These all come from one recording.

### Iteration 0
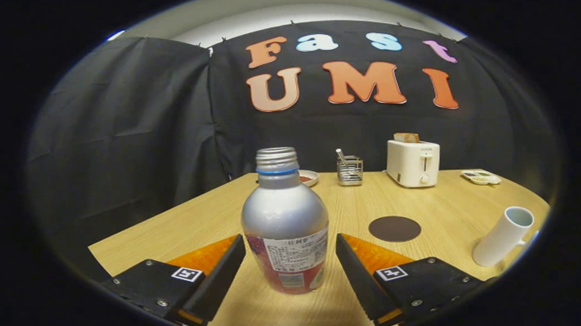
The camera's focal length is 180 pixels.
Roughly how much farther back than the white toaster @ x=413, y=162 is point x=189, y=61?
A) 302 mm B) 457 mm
B
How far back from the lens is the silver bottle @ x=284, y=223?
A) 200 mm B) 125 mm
B
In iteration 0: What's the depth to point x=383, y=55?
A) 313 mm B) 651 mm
B
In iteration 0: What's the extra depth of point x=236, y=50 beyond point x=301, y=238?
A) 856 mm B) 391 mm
A

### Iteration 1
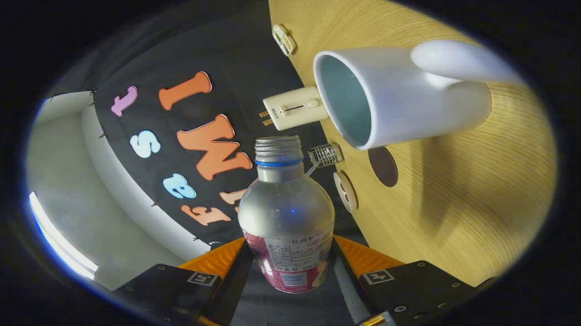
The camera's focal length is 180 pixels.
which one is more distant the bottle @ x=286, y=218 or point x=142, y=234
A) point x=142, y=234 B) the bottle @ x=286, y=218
A
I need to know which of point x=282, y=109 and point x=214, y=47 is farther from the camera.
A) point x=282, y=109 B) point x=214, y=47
B

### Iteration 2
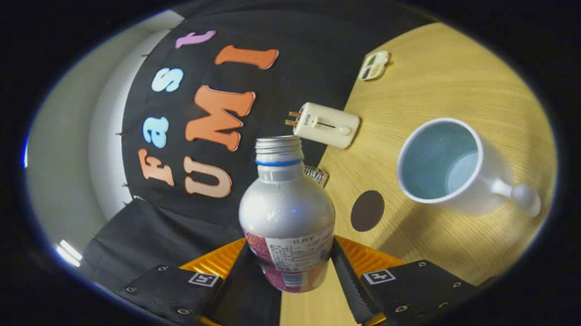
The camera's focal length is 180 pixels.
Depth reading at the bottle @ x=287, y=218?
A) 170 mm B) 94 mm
B
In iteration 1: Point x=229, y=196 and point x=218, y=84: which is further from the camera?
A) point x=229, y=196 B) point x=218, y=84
A
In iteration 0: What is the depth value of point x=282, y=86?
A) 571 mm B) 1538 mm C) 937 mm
C
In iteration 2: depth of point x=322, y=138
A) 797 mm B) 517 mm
B
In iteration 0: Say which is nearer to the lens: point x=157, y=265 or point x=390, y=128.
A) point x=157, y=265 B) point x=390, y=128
A
